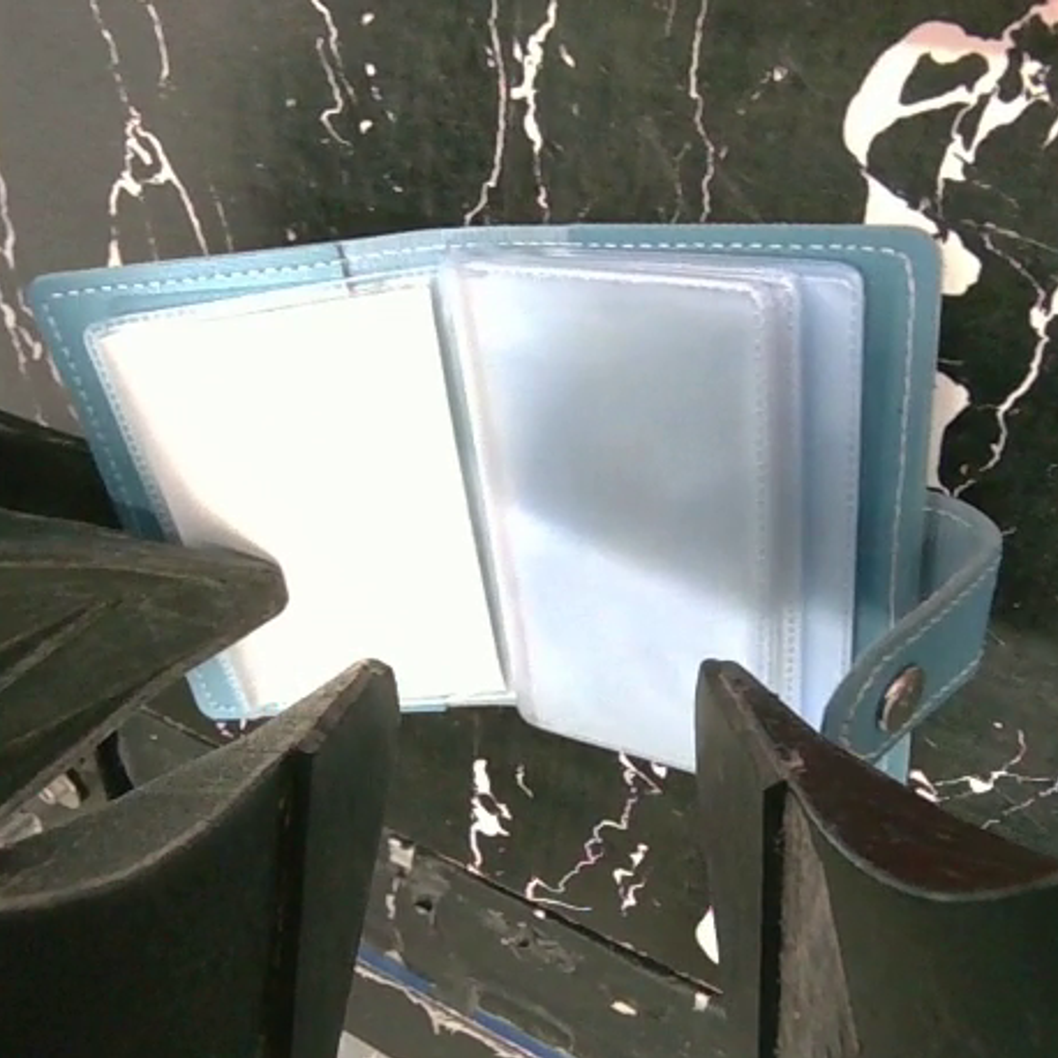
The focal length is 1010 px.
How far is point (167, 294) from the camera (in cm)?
17.1
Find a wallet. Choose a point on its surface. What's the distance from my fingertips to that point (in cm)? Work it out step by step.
Where the fingertips would meet: pixel (537, 683), depth ≈ 14.9 cm
Wallet: pixel (557, 437), depth ≈ 16.9 cm
Ahead = object depth − fingertip depth = 16.9 − 14.9 = 2.0 cm
Right of the fingertips ≈ 0.2 cm
Down from the fingertips ≈ -3.9 cm
Distance = √(ahead² + right² + down²) = √(2.0² + 0.2² + (-3.9)²) = 4.4 cm
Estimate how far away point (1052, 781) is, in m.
0.18
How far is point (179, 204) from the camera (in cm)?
20.0
